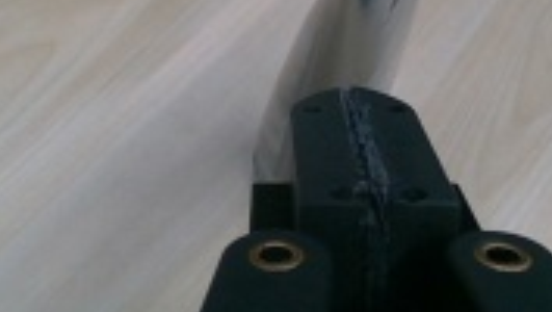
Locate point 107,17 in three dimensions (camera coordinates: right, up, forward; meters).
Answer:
(-0.069, 0.057, 0.274)

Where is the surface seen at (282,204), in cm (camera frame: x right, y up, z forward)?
(0.1, -0.7, 9.7)

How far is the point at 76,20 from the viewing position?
27.1 centimetres

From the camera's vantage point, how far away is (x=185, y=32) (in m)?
0.276

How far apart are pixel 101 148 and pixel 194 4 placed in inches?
3.07

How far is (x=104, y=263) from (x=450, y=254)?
0.170 meters

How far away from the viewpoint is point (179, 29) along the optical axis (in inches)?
10.88

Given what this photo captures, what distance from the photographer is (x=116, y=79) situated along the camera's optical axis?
0.260m

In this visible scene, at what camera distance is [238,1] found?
0.947 feet

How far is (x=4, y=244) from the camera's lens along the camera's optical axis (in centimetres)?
22.4

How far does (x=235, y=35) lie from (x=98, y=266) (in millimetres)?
110

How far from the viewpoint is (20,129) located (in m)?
0.244

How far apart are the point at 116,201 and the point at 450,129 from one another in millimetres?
134

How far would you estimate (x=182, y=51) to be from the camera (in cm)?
27.1

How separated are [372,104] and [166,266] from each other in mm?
125

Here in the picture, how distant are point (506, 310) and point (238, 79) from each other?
0.695 feet

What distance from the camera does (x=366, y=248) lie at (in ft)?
0.272

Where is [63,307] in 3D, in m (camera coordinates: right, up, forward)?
(-0.067, -0.047, 0.217)
